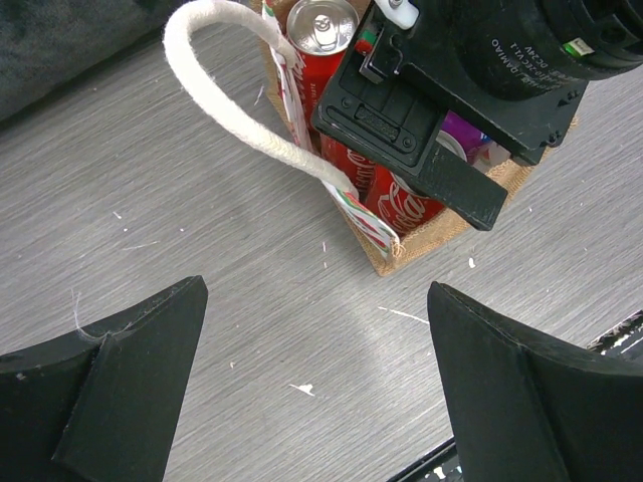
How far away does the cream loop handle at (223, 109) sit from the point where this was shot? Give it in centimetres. 14.7 cm.
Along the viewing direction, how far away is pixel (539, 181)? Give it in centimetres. 38.1 cm.
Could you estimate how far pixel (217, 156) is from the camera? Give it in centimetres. 39.2 cm.
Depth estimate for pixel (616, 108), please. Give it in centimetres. 39.5 cm.
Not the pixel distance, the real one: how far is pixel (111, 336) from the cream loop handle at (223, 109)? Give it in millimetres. 93 mm.
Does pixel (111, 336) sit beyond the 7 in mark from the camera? No.
